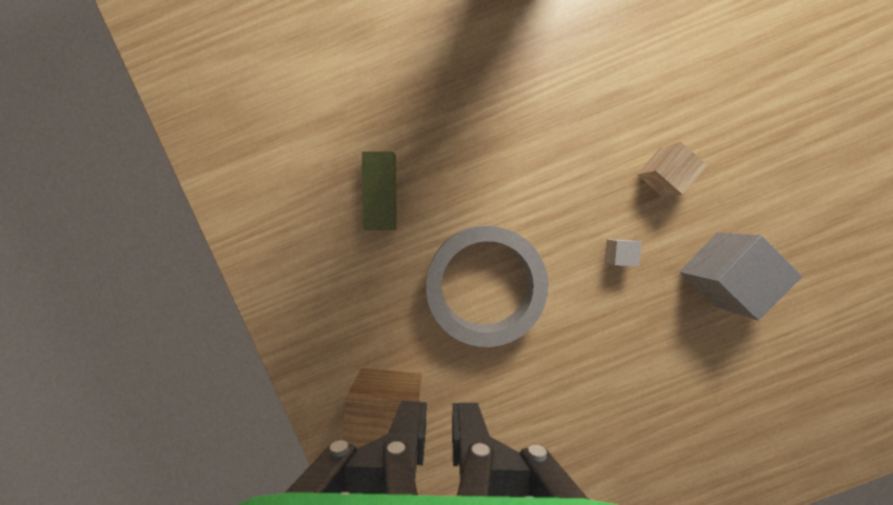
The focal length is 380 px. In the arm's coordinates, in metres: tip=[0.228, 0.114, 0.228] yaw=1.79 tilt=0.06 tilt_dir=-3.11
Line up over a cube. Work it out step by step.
Cube: pixel (376, 403)
Spot straight below the gripper: (439, 298)
Offset right in the picture ≈ -0.046 m
Offset up in the picture ≈ -0.075 m
Picture right, in the arm's axes = (cos(yaw), sin(yaw)) = (cos(1.79), sin(1.79)) = (-0.217, 0.976)
Picture up, in the arm's axes = (-sin(yaw), cos(yaw)) = (-0.976, -0.217)
Move = offset right × picture right + offset up × picture up = -0.046 × (-0.217, 0.976) + (-0.075) × (-0.976, -0.217) = (0.083, -0.029) m
Goal = tip + move = (0.228, 0.114) + (0.083, -0.029) = (0.311, 0.085) m
Distance to move = √(0.083² + (-0.029)²) = 0.088 m
Lined up already (within 0.02 m)? 0.088 ≥ 0.02, so no
